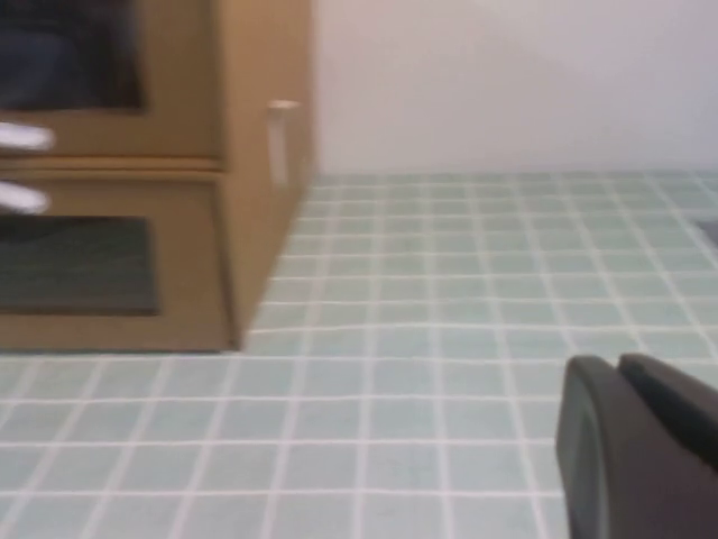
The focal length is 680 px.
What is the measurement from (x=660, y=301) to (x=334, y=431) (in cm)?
28.2

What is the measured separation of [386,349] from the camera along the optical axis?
491 millimetres

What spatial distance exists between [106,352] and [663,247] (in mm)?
474

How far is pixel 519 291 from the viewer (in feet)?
1.810

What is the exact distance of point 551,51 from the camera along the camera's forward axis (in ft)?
2.339

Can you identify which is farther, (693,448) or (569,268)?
(569,268)

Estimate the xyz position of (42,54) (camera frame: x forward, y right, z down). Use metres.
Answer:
(0.411, -0.185, -0.134)

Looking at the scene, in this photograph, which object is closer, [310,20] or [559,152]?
[310,20]

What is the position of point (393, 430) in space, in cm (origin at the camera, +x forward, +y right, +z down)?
(41.8, 2.7, 9.5)

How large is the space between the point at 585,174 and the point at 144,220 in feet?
1.666

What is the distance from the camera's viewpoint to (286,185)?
24.72 inches

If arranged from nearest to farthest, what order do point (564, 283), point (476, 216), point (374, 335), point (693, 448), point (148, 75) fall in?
point (693, 448) < point (148, 75) < point (374, 335) < point (564, 283) < point (476, 216)

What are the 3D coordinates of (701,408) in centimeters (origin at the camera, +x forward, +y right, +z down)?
(8.6, 4.4, 1.7)

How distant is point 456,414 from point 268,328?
0.549ft

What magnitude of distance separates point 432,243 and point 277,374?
8.98 inches

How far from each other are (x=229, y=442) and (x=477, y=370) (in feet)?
0.566

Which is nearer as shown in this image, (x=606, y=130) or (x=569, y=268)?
(x=569, y=268)

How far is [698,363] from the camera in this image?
0.460m

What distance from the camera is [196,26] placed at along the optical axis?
15.49 inches

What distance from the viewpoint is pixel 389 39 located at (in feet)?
2.357

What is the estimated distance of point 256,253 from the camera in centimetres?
52.6

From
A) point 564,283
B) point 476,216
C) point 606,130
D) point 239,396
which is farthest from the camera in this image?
point 606,130

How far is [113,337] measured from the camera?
1.624ft
